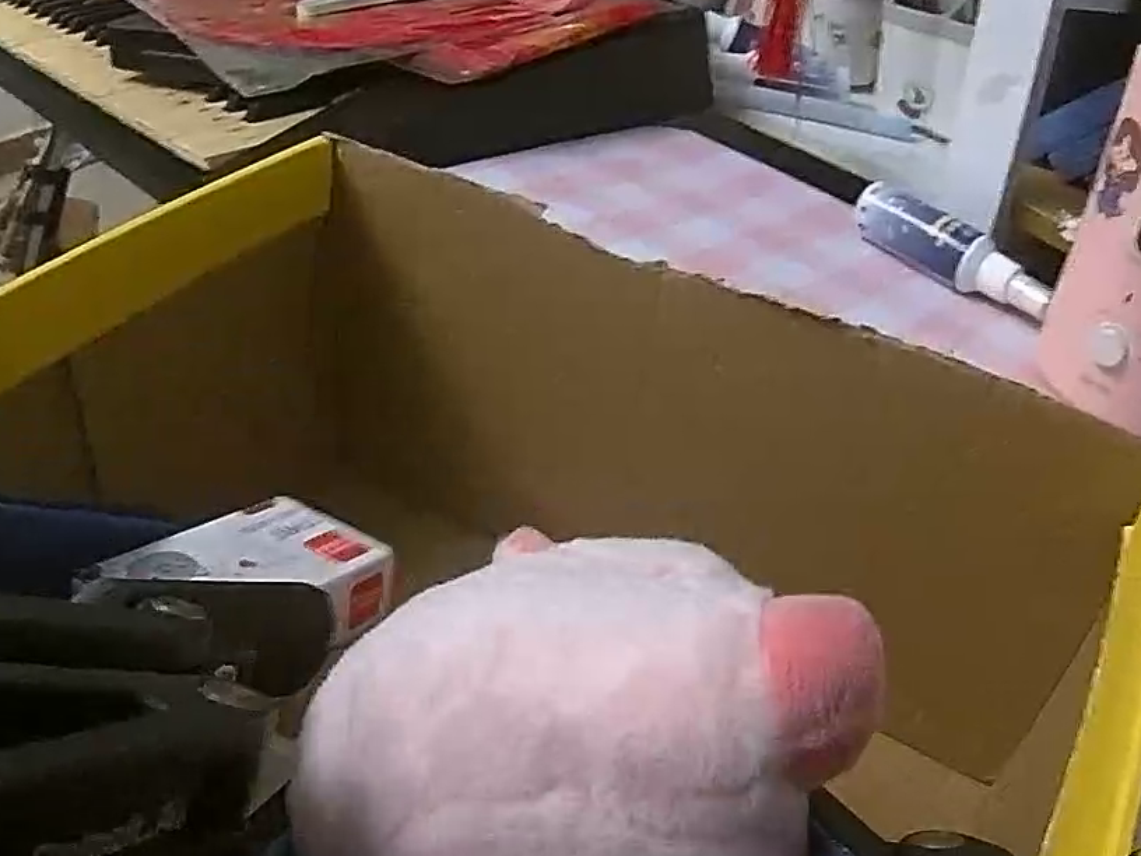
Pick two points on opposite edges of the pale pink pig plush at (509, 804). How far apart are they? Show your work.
Actual size ≈ 5.4 cm
Opposite edges: (293, 786), (806, 829)
Size in pixels = √((806 − 293)² + (829 − 786)²) = 515 px
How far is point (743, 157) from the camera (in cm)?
60.4
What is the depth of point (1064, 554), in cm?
21.6
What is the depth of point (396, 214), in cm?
27.3
